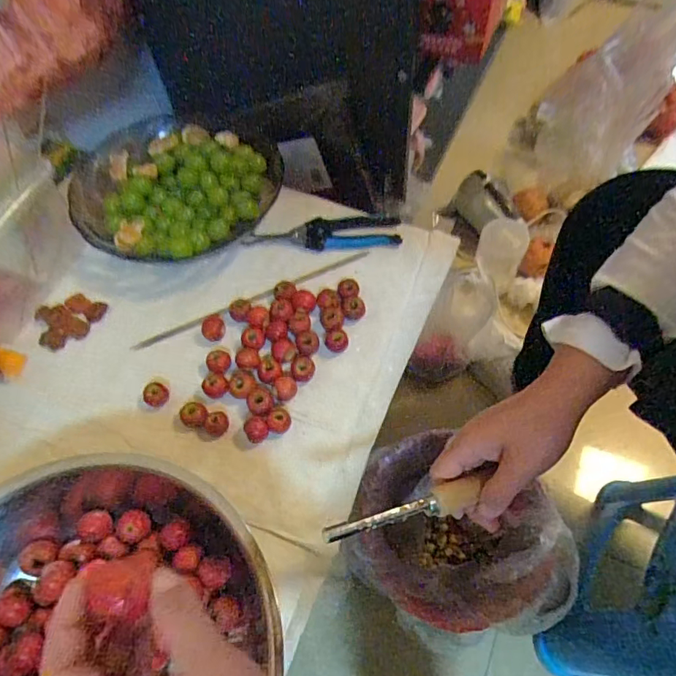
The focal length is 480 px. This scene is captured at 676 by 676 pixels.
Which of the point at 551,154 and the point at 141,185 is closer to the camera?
the point at 141,185

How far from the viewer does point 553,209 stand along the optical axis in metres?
0.94

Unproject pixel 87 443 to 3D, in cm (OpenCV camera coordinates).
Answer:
(-24.9, 10.5, 47.7)

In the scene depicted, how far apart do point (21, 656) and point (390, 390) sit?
383 mm

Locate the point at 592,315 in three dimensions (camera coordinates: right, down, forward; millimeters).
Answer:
(192, -16, 357)

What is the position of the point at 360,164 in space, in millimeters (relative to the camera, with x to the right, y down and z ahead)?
(42, -328, 920)

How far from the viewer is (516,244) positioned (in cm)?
80.8

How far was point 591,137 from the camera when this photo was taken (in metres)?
0.93

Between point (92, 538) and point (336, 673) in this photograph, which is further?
point (336, 673)

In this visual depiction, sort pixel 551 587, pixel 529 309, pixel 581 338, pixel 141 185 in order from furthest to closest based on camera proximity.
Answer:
pixel 529 309
pixel 141 185
pixel 551 587
pixel 581 338

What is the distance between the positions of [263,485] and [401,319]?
9.23 inches

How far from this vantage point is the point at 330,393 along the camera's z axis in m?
0.50

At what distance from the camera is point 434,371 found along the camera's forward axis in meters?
0.81

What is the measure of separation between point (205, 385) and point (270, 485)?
0.12 metres

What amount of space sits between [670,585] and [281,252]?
0.54 metres

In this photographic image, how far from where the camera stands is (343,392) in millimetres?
501

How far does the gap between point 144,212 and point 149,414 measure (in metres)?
0.25

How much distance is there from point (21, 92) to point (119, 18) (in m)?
0.15

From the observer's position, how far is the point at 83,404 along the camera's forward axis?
0.50 meters

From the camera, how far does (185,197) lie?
58.9 centimetres

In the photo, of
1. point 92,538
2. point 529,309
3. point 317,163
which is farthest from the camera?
point 529,309

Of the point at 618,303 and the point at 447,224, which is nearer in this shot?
the point at 618,303

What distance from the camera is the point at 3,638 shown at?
1.248 feet
